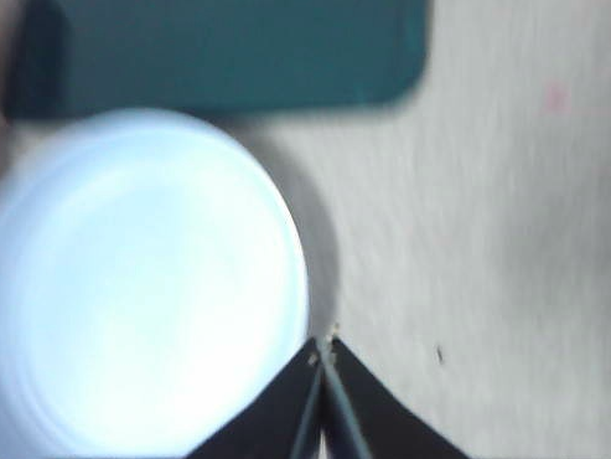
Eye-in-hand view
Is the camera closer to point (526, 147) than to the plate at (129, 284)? yep
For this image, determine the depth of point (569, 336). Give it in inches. 9.4
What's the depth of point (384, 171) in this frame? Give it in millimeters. 284
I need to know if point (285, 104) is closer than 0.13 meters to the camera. nope
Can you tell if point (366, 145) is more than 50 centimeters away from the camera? nope
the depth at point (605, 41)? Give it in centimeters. 26.7
